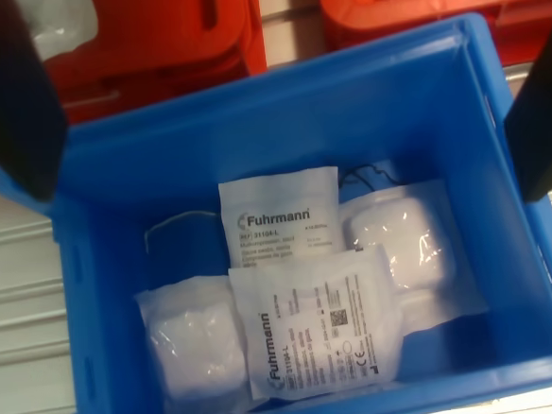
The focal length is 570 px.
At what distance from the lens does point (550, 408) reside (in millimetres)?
312

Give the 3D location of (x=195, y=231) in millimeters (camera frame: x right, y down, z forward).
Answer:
(-52, 15, 368)

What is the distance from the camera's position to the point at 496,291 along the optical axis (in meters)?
0.29

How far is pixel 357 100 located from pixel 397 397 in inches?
5.31

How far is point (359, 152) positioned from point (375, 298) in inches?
3.58

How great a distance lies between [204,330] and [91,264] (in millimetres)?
70

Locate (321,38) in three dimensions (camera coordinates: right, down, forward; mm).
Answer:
(31, -115, 394)

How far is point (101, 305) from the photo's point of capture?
304mm

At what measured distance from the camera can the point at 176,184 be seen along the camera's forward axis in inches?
12.84

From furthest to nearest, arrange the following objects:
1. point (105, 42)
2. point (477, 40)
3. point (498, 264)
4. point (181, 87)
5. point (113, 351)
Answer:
point (105, 42), point (181, 87), point (113, 351), point (498, 264), point (477, 40)

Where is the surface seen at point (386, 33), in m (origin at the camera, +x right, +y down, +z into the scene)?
(0.058, -0.092, 0.307)

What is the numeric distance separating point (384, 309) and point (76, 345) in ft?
0.52

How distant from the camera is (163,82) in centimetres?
33.4

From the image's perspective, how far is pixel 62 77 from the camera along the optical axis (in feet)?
1.07

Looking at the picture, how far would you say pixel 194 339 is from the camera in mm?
309

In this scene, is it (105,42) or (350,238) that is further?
(105,42)

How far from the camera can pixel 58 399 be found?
0.36 m

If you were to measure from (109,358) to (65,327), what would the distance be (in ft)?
0.28

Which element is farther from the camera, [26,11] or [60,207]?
[26,11]

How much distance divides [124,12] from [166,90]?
116 millimetres

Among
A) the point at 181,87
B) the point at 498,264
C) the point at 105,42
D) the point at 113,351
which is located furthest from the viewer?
the point at 105,42

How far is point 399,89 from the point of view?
0.893ft

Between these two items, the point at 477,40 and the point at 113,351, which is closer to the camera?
the point at 477,40
